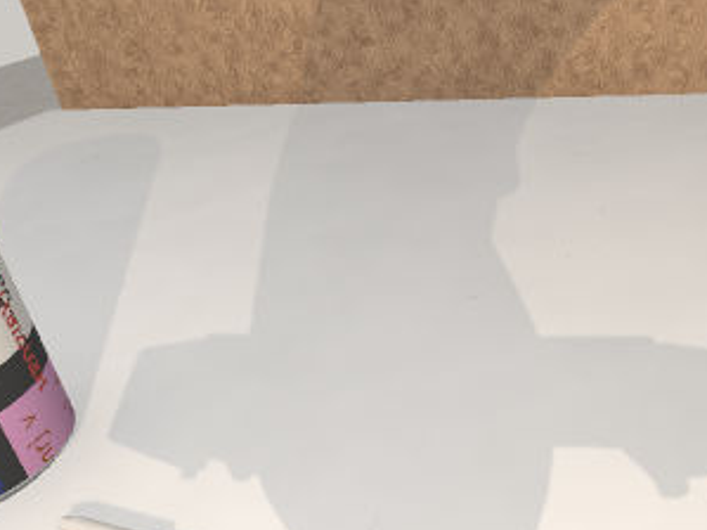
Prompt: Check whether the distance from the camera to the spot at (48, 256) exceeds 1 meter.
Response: No.

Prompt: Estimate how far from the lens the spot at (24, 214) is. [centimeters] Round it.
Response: 54 centimeters.

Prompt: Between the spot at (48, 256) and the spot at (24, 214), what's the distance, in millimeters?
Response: 90 millimeters.

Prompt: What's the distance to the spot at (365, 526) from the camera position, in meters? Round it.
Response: 0.22 meters.

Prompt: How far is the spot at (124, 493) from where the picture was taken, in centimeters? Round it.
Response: 26 centimeters.

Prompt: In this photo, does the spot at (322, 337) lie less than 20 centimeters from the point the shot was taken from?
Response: No.

